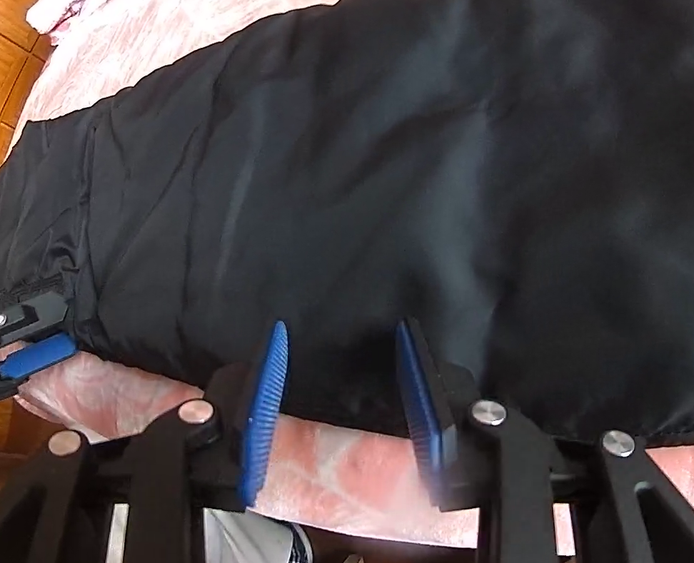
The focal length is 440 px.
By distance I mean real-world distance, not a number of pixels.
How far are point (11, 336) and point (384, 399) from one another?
186 mm

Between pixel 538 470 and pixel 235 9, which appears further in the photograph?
pixel 235 9

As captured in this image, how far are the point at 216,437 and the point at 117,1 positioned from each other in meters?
0.710

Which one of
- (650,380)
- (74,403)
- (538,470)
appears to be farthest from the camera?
(74,403)

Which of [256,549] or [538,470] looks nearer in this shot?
[538,470]

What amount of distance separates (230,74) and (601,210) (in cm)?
19.4

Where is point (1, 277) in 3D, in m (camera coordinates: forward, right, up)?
(0.346, -0.350, -0.009)

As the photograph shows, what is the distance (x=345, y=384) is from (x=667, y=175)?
126mm

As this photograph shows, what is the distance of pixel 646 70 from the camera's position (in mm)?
109

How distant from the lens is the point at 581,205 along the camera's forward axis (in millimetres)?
116

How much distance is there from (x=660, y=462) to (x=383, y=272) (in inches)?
4.52

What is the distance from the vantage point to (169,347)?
20.1 centimetres

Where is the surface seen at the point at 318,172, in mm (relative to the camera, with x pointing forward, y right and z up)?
(167, -11, 42)

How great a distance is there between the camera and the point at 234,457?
0.073 metres

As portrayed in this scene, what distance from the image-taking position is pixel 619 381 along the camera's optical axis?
4.13 inches

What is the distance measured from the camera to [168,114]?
0.240m

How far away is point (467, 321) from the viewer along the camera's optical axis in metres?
0.131

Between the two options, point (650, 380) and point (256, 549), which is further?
point (256, 549)

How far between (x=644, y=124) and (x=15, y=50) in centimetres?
230.0

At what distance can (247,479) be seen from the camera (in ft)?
0.227

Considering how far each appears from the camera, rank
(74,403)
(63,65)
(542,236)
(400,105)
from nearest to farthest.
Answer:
(542,236), (400,105), (74,403), (63,65)

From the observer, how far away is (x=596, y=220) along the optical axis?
0.112 metres

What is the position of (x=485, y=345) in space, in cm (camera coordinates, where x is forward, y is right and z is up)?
(12.8, 4.2, -2.0)
